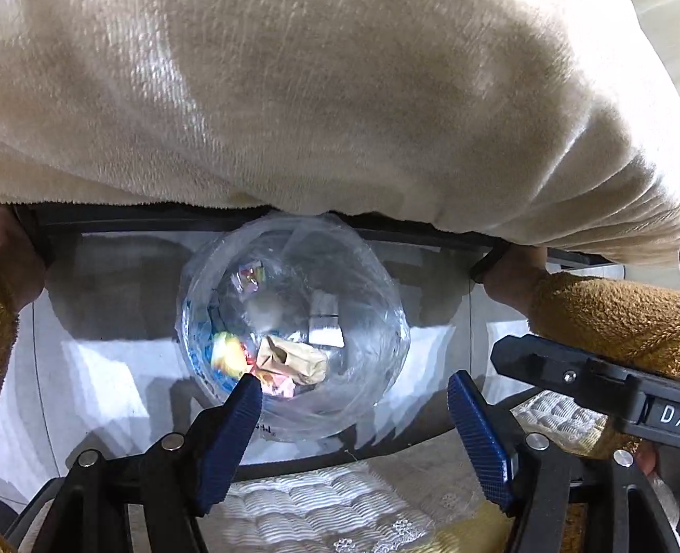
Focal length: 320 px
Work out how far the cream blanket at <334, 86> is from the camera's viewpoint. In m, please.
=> 0.072 metres, roughly.
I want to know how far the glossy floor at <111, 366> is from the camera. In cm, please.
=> I'd estimate 36.3 centimetres.
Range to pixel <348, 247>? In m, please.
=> It's 0.363 metres away.
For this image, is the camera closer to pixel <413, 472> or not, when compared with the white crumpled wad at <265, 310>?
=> yes
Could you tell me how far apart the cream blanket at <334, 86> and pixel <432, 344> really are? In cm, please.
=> Roughly 54.9 centimetres.
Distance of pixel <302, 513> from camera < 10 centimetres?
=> no
